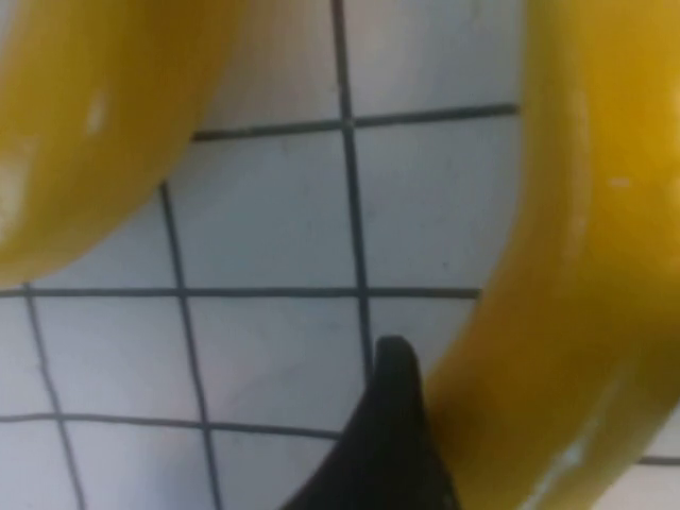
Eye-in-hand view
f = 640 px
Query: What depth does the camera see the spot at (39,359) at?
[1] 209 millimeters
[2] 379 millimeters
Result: 1
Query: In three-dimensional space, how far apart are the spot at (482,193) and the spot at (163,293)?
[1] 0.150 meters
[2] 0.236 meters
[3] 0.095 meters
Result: 3
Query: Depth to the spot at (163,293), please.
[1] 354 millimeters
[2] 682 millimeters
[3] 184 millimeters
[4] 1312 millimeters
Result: 3
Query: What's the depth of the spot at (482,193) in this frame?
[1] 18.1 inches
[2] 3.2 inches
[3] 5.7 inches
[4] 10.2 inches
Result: 3
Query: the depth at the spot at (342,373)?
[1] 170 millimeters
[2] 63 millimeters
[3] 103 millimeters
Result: 1
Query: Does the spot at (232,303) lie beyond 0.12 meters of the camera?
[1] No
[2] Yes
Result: 2
